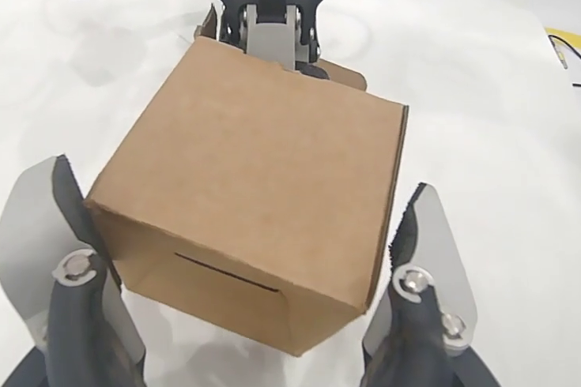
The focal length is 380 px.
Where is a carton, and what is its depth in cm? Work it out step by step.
Pixel: (251, 182)
Edges: (126, 135), (386, 239)
Apparent span = sqrt((386 - 126)**2 + (239 - 135)**2) = 280 px
Real span ~ 8.0 cm
Distance = focal length * real span / apparent span = 380 * 8.0 / 280 = 10.9 cm
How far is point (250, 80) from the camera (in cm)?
13.2
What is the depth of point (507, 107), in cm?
27.2
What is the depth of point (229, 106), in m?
0.124
